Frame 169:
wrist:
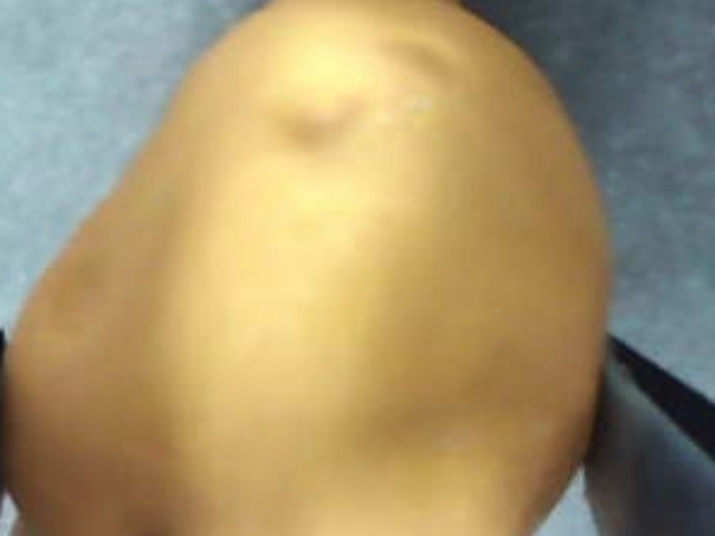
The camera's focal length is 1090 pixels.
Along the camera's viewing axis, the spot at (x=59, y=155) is 6.5 inches out.
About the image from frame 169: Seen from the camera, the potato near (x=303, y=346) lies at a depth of 3.8 inches.
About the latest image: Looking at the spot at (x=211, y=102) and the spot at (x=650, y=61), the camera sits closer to the spot at (x=211, y=102).
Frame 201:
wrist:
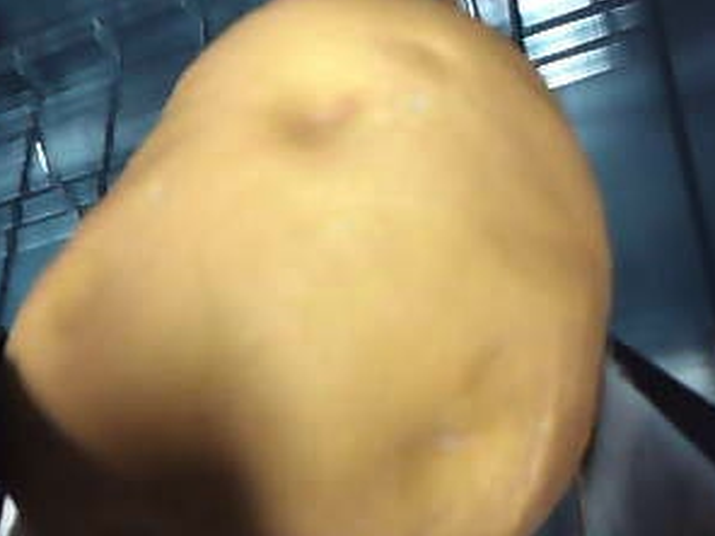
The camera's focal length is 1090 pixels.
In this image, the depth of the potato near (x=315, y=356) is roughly 3.8 inches.
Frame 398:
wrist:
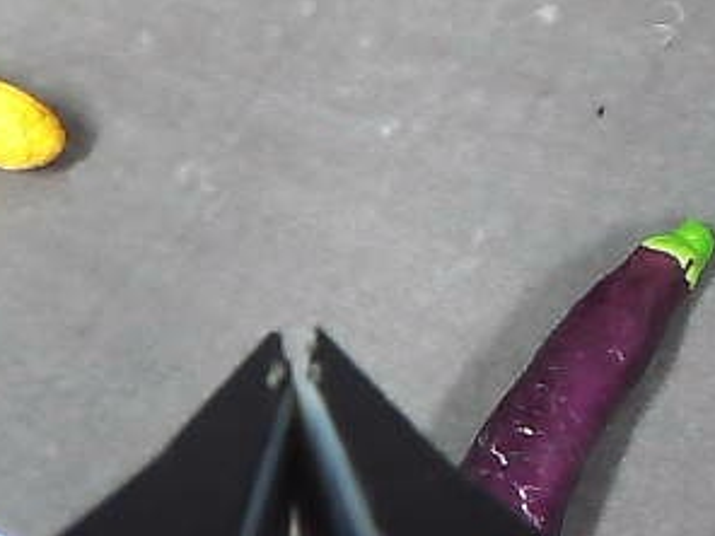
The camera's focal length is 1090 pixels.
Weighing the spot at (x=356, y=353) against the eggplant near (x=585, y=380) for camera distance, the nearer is the eggplant near (x=585, y=380).
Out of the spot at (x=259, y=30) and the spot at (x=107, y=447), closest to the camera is the spot at (x=107, y=447).
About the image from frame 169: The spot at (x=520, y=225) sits 4.2 inches from the camera.
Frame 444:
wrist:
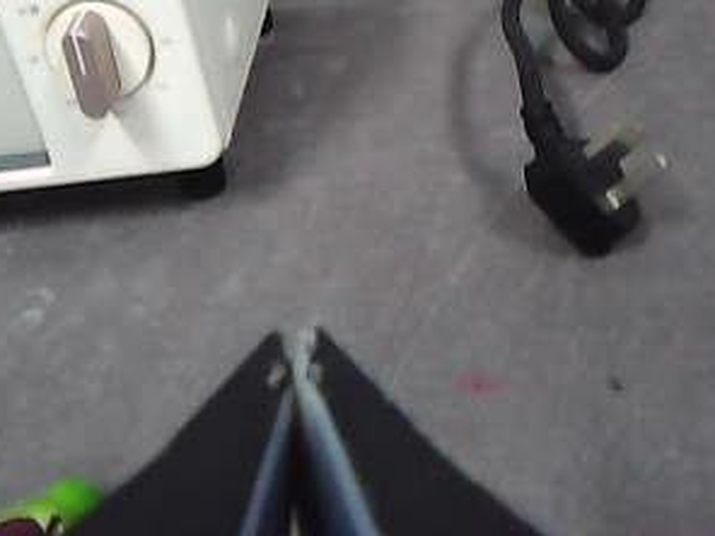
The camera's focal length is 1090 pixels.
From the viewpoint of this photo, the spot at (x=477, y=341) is 13.0 inches away.
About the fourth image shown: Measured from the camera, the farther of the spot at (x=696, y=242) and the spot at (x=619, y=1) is the spot at (x=619, y=1).
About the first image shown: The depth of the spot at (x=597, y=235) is 4.6 inches.
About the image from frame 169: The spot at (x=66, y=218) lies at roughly 6.6 inches from the camera.
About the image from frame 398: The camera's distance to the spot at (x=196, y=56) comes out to 19.5 inches.
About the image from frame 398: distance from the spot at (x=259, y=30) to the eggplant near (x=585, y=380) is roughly 9.1 inches
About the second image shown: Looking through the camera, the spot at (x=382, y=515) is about 3.9 inches away.
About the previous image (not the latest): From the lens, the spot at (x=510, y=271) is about 16.6 inches away.
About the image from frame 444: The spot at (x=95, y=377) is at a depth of 13.5 inches.
